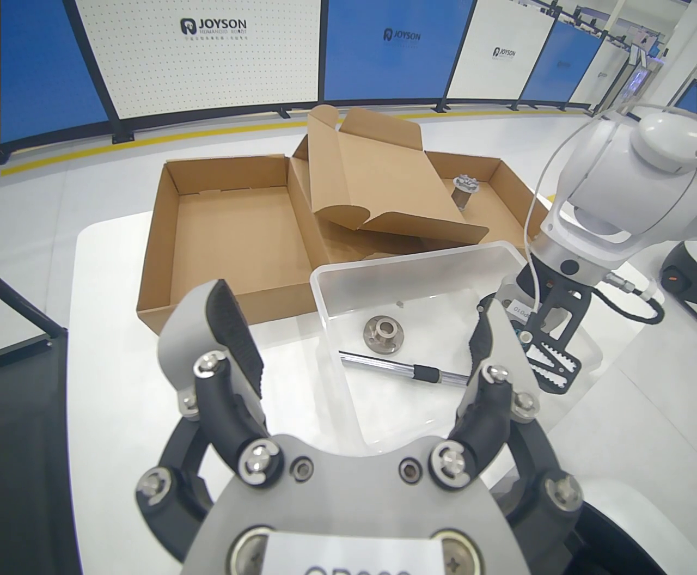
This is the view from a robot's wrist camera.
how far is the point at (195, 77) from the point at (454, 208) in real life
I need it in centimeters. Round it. 194
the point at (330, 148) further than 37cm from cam Yes
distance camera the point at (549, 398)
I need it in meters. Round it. 0.34
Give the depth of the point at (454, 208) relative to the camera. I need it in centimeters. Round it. 46
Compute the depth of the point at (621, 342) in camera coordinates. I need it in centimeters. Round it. 42
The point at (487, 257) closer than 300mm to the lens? No
